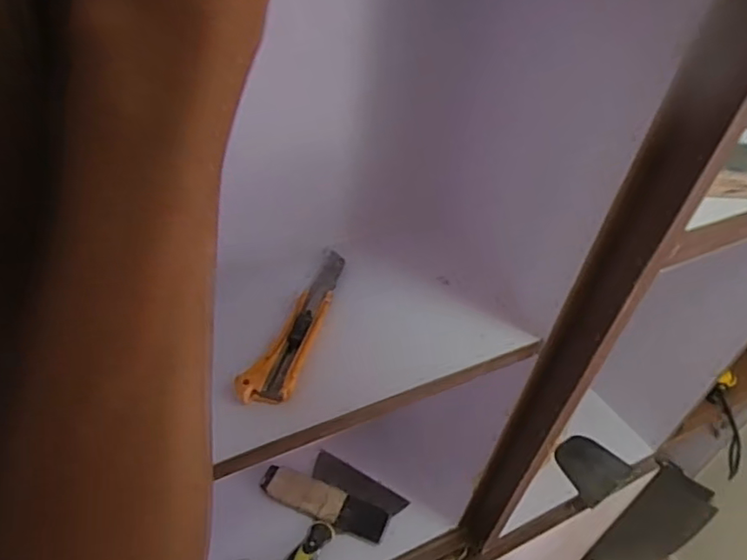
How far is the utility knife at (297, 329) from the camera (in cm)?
49.9
